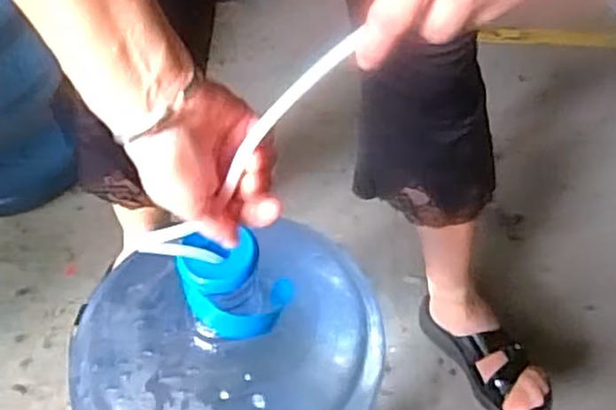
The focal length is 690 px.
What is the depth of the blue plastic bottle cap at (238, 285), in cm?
50.3
